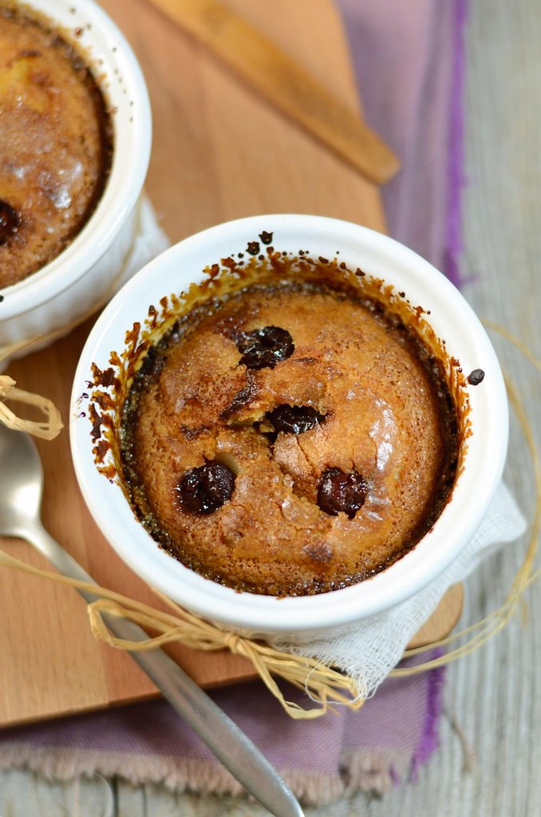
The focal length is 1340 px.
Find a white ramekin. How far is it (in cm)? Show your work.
Location: (443, 326)
Endpoints: (159, 587), (436, 270)
Size in pixels = sqrt((436 - 159)^2 + (587 - 270)^2) = 421 px
Real size ≈ 9.1 cm
Depth = focal length * real size / size in pixels = 1340 * 9.1 / 421 = 29.0 cm
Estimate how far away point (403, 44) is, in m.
0.42
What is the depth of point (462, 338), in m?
0.30
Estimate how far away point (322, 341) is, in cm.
30.4
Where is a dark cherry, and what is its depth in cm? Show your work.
Location: (294, 418)
Endpoints: (266, 417), (325, 418)
Size in pixels = sqrt((325 - 266)^2 + (418 - 417)^2) = 59 px
Real size ≈ 1.3 cm
Depth = focal length * real size / size in pixels = 1340 * 1.3 / 59 = 29.5 cm
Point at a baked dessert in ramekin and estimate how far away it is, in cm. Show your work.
Location: (277, 428)
Endpoints: (74, 404), (506, 437)
Size in pixels = sqrt((506 - 74)^2 + (437 - 404)^2) = 433 px
Real size ≈ 9.6 cm
Depth = focal length * real size / size in pixels = 1340 * 9.6 / 433 = 29.7 cm
